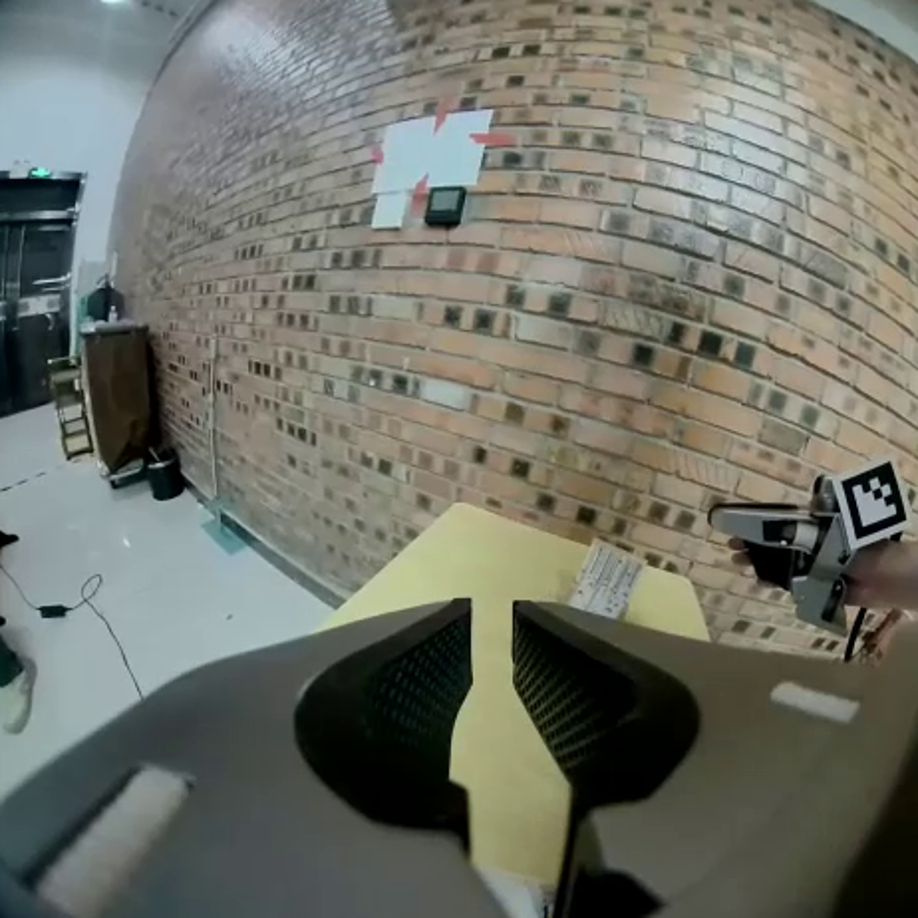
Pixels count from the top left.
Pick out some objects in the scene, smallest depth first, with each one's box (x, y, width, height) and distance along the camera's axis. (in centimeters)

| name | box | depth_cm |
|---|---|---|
| black square device | [425, 187, 42, 40] | 53.4 |
| white paper sheet | [372, 191, 37, 38] | 58.0 |

